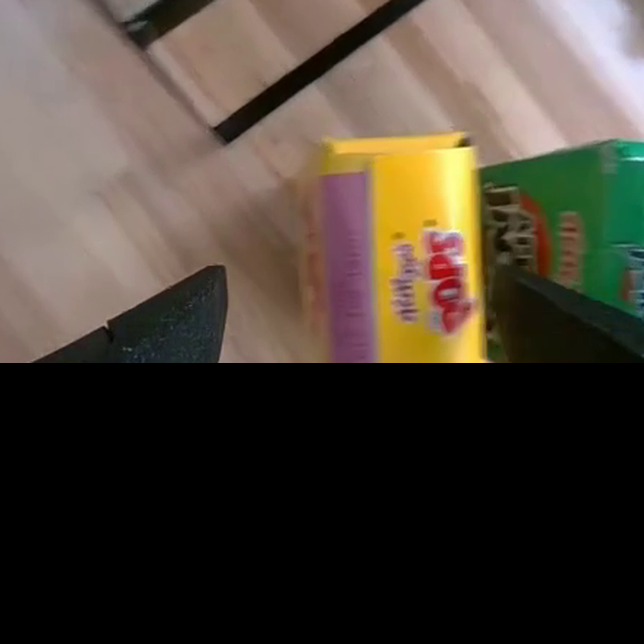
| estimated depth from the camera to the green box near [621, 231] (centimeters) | 11.7 |
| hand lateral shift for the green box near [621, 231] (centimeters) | 6.5 right |
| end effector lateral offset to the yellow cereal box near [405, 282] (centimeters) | 1.2 right |
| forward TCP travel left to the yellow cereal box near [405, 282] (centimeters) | 1.2 |
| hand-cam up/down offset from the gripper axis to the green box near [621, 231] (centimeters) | 0.8 up |
